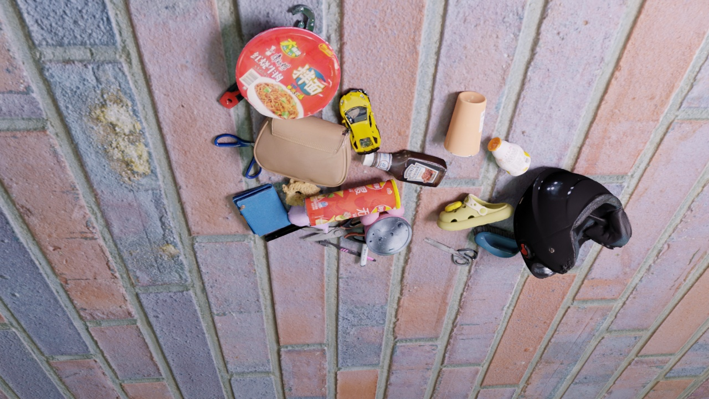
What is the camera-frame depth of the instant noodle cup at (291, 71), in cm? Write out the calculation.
Edge pixels: (235, 72), (340, 72)
Physical size across the view ~ 19.6 cm
Size in pixels = 340 - 235 = 105 px
Focal length ~ 510 px
Distance = focal length * physical size / size in pixels = 510 * 19.6 / 105 = 95.2 cm
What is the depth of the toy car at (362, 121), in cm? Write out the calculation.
Edge pixels: (349, 88), (368, 153)
Physical size across the view ~ 14.4 cm
Size in pixels = sqrt((368 - 349)**2 + (153 - 88)**2) = 68 px
Distance = focal length * physical size / size in pixels = 510 * 14.4 / 68 = 108.0 cm
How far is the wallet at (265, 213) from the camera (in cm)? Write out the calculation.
Edge pixels: (250, 188), (271, 232)
Physical size across the view ~ 11.9 cm
Size in pixels = sqrt((271 - 250)**2 + (232 - 188)**2) = 49 px
Distance = focal length * physical size / size in pixels = 510 * 11.9 / 49 = 123.9 cm
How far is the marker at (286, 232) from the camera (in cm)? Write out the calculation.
Edge pixels: (266, 241), (305, 226)
Physical size across the view ~ 10.9 cm
Size in pixels = sqrt((305 - 266)**2 + (241 - 226)**2) = 42 px
Distance = focal length * physical size / size in pixels = 510 * 10.9 / 42 = 132.4 cm
